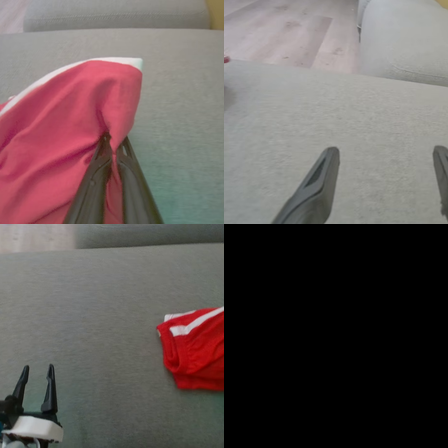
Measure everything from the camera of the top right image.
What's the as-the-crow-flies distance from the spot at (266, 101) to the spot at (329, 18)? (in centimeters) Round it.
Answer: 217
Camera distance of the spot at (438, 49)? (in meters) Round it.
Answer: 0.64
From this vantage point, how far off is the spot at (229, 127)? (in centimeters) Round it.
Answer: 26
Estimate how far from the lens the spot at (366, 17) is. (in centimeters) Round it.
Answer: 127
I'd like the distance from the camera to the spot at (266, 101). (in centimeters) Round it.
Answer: 30
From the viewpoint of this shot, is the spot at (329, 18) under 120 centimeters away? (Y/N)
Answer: N
